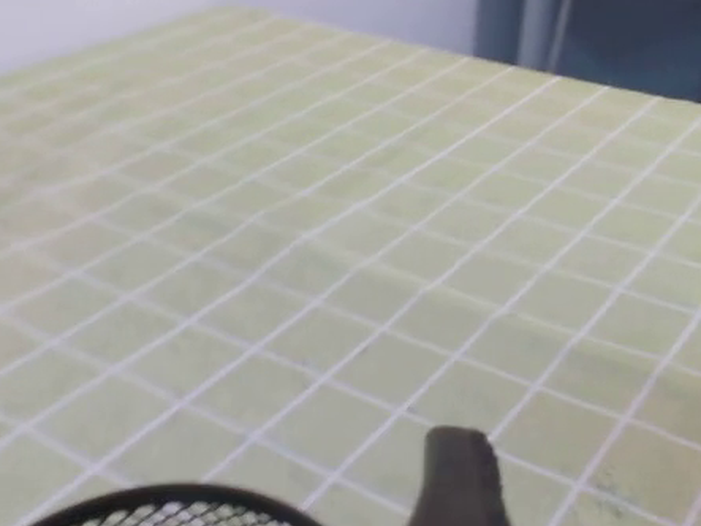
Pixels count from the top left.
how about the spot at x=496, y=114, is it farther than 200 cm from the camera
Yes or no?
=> no
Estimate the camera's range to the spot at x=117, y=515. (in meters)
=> ~0.21 m
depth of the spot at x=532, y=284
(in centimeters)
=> ~48 cm
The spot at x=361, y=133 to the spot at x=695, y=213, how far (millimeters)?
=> ~222 mm
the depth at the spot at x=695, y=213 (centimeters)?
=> ~55 cm
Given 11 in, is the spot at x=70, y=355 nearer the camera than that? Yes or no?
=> no
